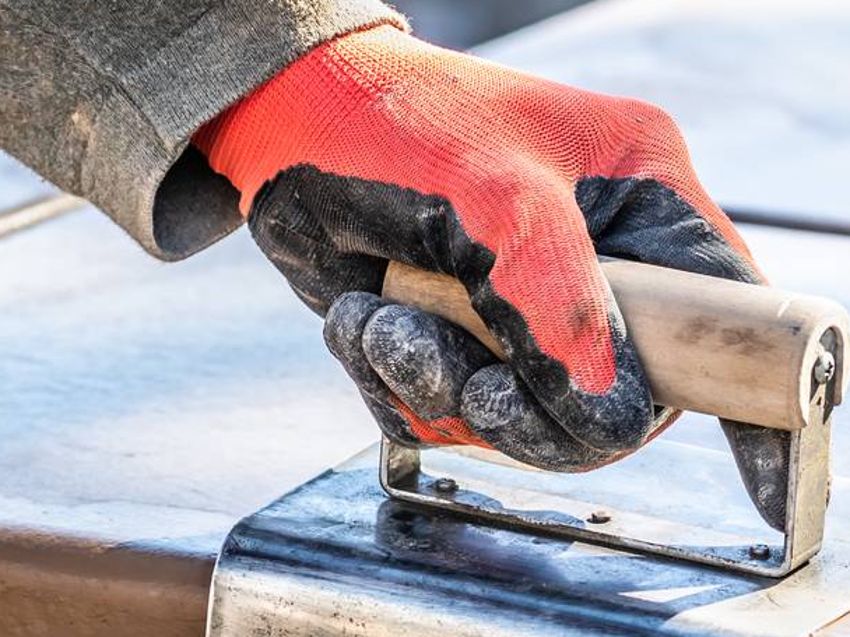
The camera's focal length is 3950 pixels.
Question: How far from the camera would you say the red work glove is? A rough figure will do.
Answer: The depth is 88 cm.

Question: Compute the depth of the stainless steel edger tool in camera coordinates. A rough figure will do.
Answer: 90 cm or so.

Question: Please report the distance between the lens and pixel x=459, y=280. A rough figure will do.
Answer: Depth: 89 cm.

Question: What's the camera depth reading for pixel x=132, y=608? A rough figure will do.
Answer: Looks like 92 cm.

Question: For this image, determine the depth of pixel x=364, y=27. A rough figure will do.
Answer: Depth: 94 cm.

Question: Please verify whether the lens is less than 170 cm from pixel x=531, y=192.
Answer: Yep

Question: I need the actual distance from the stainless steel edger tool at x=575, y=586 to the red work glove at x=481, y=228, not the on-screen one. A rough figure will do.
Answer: Looks like 8 cm.

